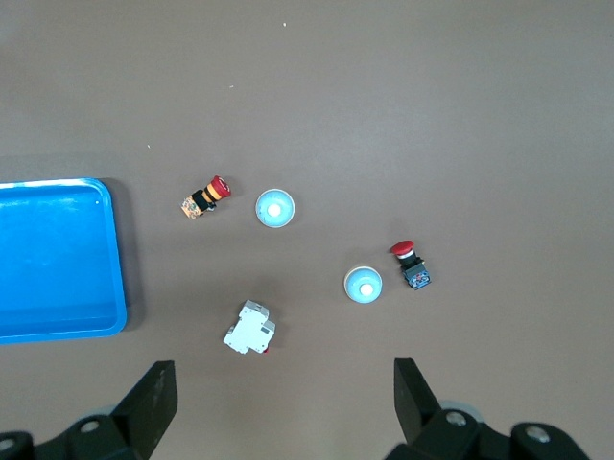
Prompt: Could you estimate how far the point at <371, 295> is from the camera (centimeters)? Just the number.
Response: 61.3

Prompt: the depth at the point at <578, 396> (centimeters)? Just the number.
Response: 67.9

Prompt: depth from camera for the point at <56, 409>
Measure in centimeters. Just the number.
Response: 66.2

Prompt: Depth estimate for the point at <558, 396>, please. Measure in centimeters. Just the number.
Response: 67.9

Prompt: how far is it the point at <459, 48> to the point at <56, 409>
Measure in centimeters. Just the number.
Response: 93.6

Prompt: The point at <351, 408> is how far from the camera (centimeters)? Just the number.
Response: 67.6

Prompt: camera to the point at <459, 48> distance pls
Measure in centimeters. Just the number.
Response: 59.7

